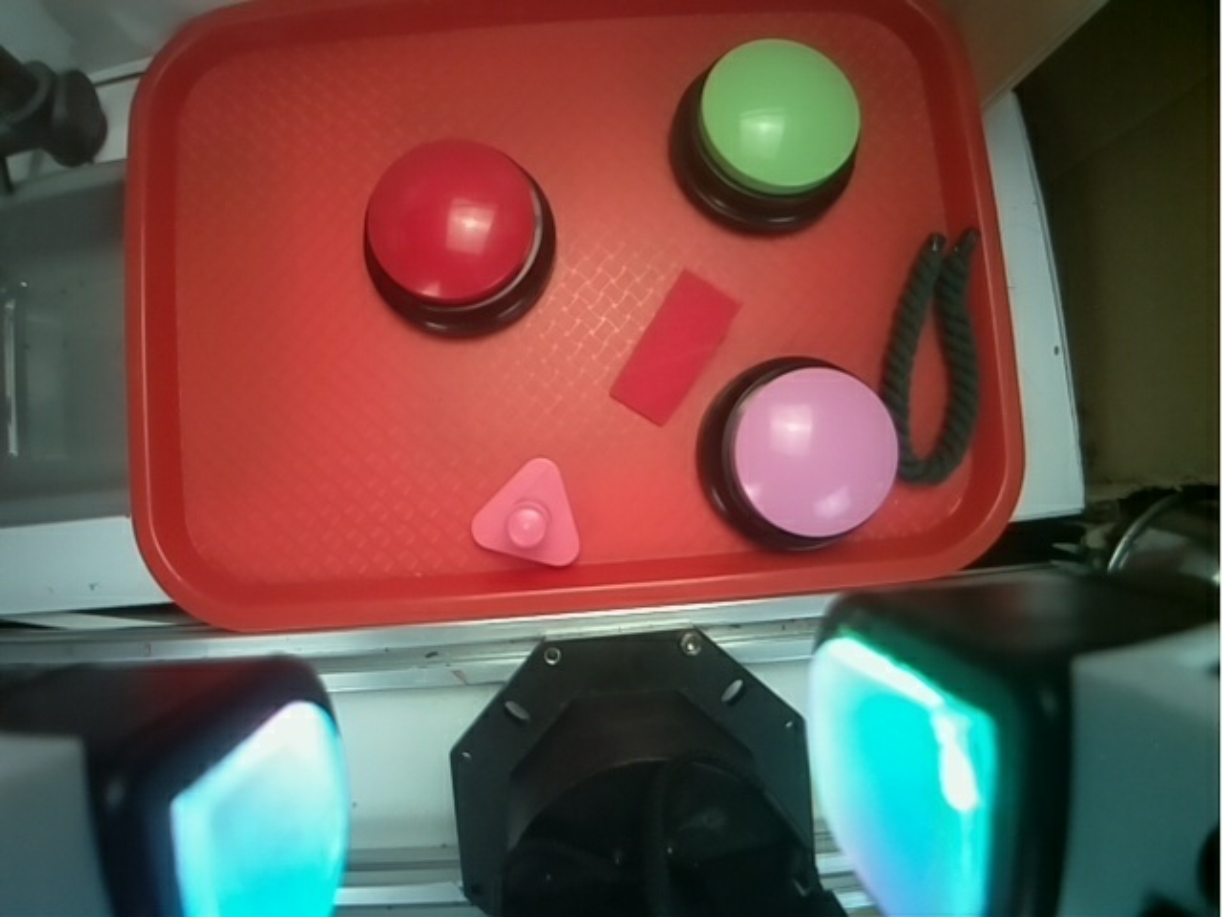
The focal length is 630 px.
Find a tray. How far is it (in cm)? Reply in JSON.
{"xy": [319, 444], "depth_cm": 27.3}
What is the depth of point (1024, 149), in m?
0.30
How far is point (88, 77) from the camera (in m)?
0.28
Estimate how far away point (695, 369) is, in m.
0.28
